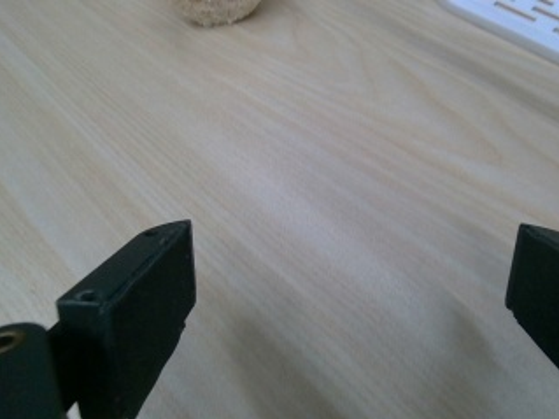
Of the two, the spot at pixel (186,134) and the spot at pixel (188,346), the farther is the spot at pixel (186,134).
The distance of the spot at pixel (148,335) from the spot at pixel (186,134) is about 101 mm.
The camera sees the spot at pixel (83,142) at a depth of 158 mm.
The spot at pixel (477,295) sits 112 mm from the camera.
